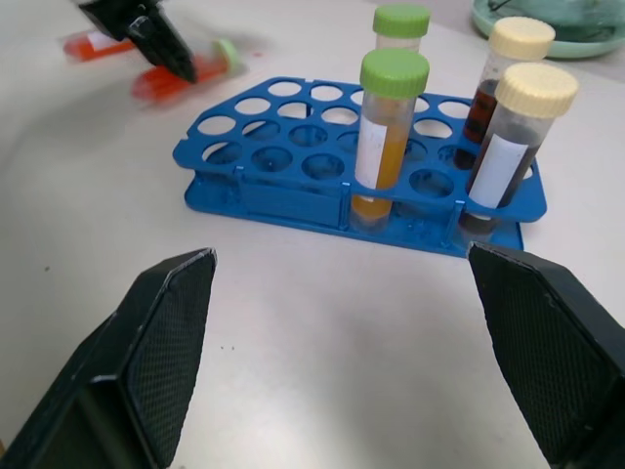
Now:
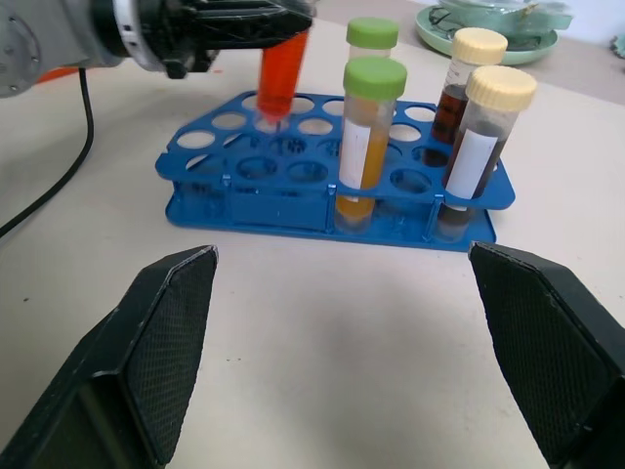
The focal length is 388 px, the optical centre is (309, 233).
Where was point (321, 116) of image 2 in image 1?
[347, 106]
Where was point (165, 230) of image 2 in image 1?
[183, 215]
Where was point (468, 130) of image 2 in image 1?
[495, 135]
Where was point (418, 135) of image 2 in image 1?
[449, 132]
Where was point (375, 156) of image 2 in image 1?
[392, 156]
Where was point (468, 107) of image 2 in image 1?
[497, 110]
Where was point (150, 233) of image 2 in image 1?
[168, 216]
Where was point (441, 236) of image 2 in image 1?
[462, 243]
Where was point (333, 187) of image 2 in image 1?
[347, 185]
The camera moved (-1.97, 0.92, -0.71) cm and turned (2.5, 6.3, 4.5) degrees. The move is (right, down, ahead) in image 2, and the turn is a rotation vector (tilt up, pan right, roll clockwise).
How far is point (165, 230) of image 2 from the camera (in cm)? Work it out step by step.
Same point in image 1: (183, 215)
Lens distortion: small
Without the rotation = (183, 215) rotated by (-2.5, -6.3, -4.5) degrees = (134, 244)
Parallax in x = 134 - 165 = -31 px
Pixels from centre = 134 - 309 = -175 px
Depth = (focal length * move right - pixels from centre * move ahead) / parallax = (388 * (-1.97) - (-175) * (-0.71)) / (-31) = (-764.36 - 124.25) / (-31) = -888.61 / (-31) = 28.7 cm
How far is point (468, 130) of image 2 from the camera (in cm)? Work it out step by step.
Same point in image 1: (495, 135)
Lens distortion: small
Without the rotation = (495, 135) rotated by (-2.5, -6.3, -4.5) degrees = (436, 145)
Parallax in x = 436 - 468 = -32 px
Pixels from centre = 436 - 309 = 127 px
Depth = (focal length * move right - pixels from centre * move ahead) / parallax = (388 * (-1.97) - 127 * (-0.71)) / (-32) = (-764.36 - (-90.17)) / (-32) = -674.19 / (-32) = 21.1 cm
